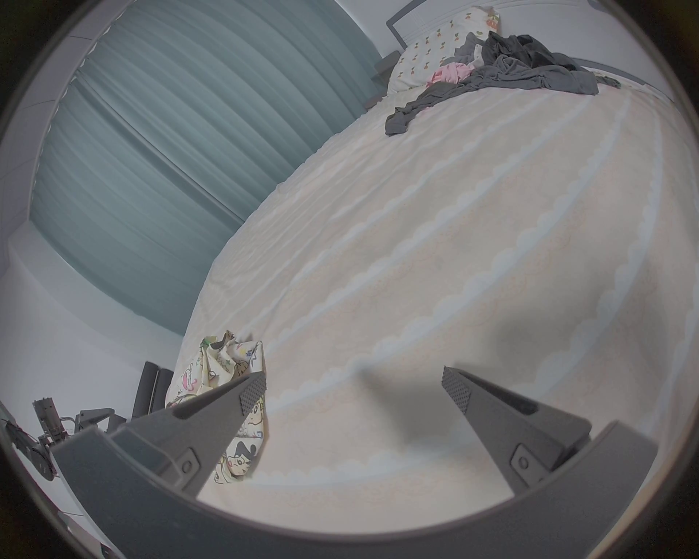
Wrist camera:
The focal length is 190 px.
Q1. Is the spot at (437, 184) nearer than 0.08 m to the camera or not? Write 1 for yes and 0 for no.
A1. 0

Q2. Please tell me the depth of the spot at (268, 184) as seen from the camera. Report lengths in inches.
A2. About 50.1 in

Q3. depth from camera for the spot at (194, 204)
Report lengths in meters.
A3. About 1.138 m

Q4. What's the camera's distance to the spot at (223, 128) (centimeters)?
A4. About 92.1 cm

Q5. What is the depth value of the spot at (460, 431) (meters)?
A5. About 0.079 m

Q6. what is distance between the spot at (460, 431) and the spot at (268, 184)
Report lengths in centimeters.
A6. About 159.0 cm

